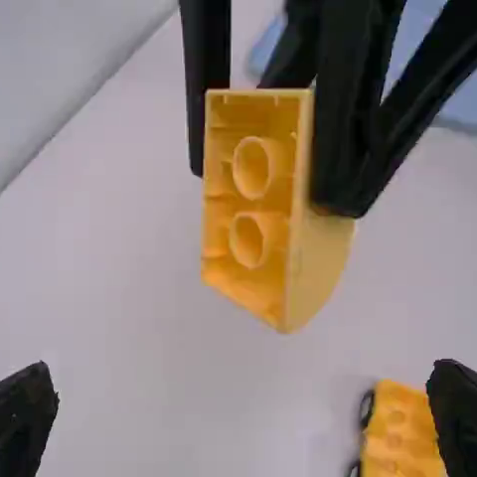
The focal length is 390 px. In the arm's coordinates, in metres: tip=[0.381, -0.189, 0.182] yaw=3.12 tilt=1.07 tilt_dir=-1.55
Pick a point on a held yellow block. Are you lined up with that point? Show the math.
Held yellow block: pixel (252, 205)
Going straight down, the gripper lands at: (264, 468)
Gap right in the image ≈ 0.004 m
Gap up in the image ≈ 0.027 m
Image right, in the arm's axes = (cos(yaw), sin(yaw)) = (cos(3.12), sin(3.12)) = (-1.000, 0.022)
Image up, in the arm's axes = (-sin(yaw), cos(yaw)) = (-0.022, -1.000)
Move = gap right · image right + gap up · image up = 0.004 · (-1.000, 0.022) + 0.027 · (-0.022, -1.000) = (-0.005, -0.027) m
Target = tip + move = (0.381, -0.189) + (-0.005, -0.027) = (0.376, -0.216) m
Length of the move = √((-0.005)² + (-0.027)²) = 0.027 m
Lined up (within 0.02 m)? 0.027 ≥ 0.02, so no
